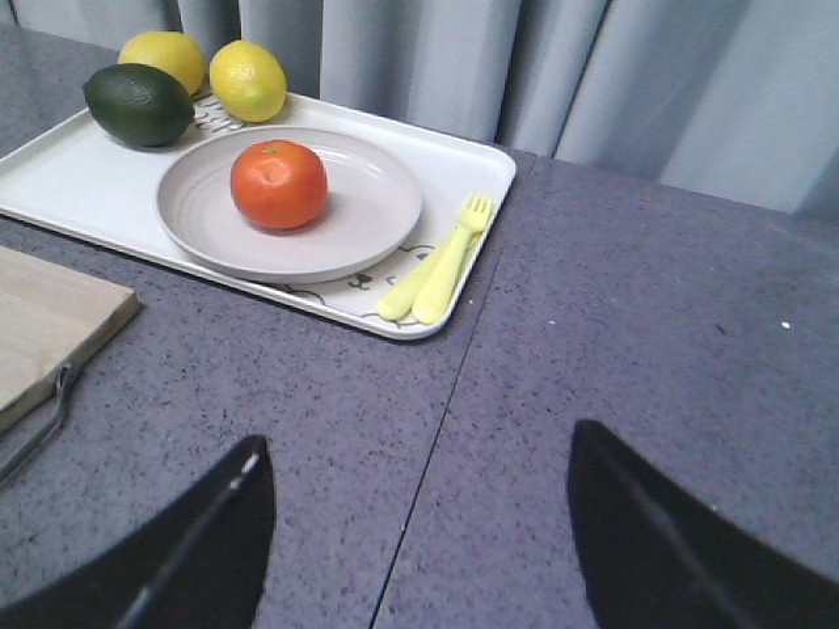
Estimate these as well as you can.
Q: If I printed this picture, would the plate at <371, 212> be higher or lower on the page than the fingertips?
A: higher
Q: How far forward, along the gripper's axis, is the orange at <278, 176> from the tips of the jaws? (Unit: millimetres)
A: 355
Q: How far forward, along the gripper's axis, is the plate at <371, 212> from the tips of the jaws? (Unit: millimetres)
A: 414
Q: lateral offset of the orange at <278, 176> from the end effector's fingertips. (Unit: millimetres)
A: left by 97
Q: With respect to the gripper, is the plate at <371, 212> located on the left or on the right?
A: left
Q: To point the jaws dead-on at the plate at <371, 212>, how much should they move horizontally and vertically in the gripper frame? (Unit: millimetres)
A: left by 37; down by 45
